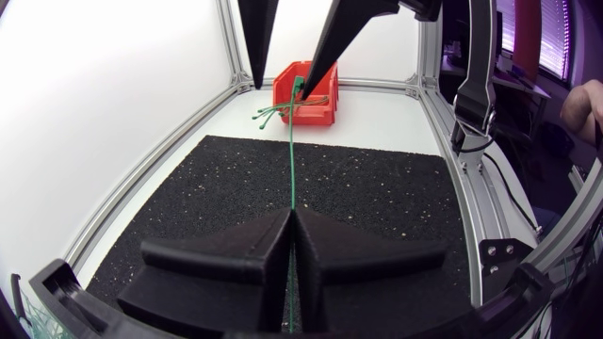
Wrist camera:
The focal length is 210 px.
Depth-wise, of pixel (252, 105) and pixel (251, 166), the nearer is pixel (251, 166).
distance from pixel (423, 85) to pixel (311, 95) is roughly 0.388 m
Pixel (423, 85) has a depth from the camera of 0.592 m.
